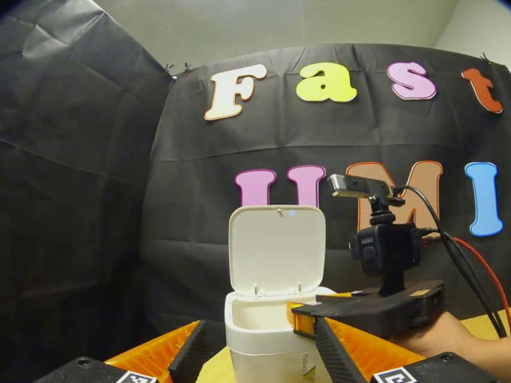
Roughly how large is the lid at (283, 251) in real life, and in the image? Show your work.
True span ≈ 18.9 cm
Endpoints: (228, 251), (324, 251)
Apparent span = 324 - 228 = 96 px
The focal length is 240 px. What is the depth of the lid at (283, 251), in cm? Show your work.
Depth = focal length × true span / apparent span = 240 × 18.9 / 96 = 47.2 cm
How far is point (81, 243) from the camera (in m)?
0.55
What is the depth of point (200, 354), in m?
0.12
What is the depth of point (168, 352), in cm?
9.6
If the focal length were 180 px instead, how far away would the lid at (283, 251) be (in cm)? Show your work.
Depth = focal length × true span / apparent span = 180 × 18.9 / 96 = 35.4 cm
